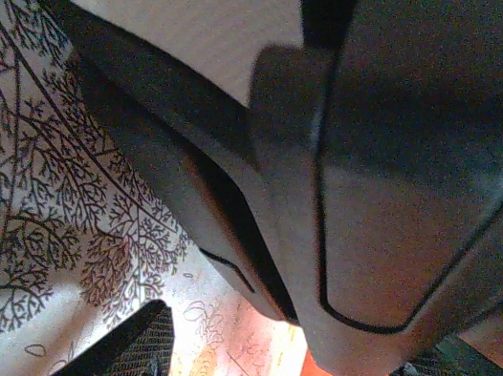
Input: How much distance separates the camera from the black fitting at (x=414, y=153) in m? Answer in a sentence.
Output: I'd estimate 0.035 meters.
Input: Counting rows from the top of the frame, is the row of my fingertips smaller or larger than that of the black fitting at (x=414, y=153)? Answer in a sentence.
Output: The row number is larger for the fingertips.
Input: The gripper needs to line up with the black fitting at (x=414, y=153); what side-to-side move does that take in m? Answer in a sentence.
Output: My estimate is 0.012 meters to the right.
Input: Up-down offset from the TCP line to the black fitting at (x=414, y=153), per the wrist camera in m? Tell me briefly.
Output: Approximately 0.059 meters up.
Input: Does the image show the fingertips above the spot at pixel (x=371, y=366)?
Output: Yes.
